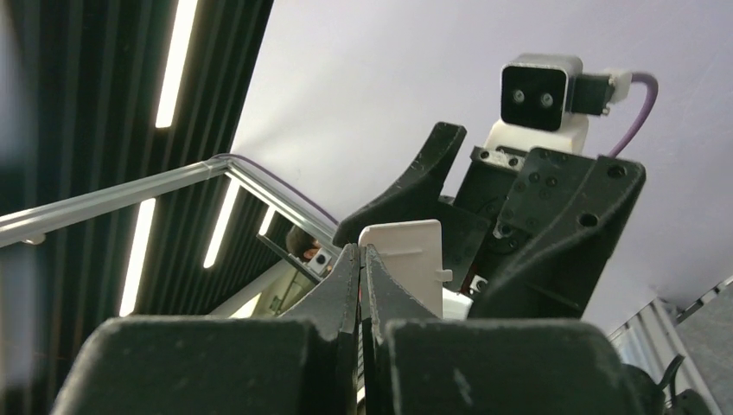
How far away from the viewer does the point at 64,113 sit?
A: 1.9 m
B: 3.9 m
A
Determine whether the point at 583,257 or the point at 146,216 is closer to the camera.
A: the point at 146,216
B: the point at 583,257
B
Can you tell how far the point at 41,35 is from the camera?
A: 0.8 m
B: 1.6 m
B
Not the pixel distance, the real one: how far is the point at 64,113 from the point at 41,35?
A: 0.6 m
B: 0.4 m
B
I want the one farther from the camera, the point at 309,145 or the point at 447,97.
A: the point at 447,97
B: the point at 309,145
B
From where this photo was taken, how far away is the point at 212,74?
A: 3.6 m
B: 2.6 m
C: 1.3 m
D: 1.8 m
B
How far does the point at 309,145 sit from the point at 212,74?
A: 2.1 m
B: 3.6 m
A
